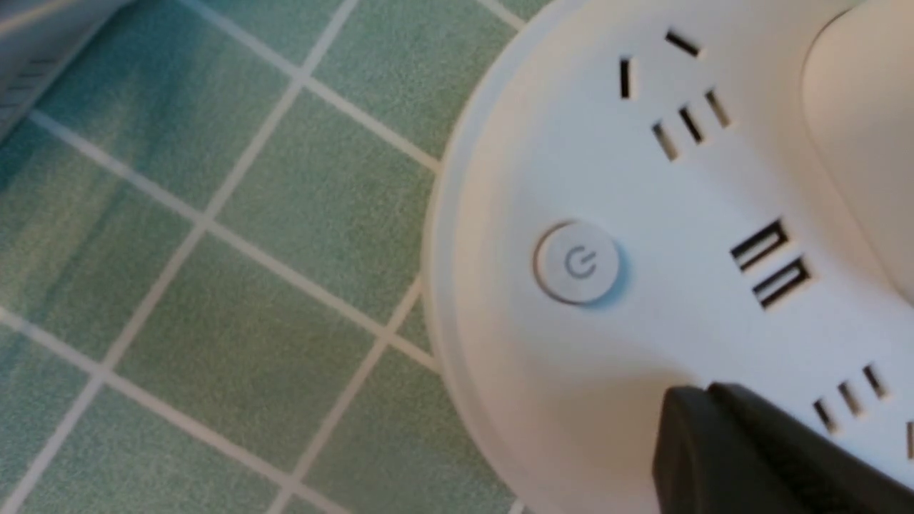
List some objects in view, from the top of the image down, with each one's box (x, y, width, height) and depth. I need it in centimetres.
- white plastic object: [423, 0, 491, 514], 12.3 cm
- white plastic object: [803, 0, 111, 302], 11.3 cm
- white plastic object: [534, 221, 85, 83], 12.0 cm

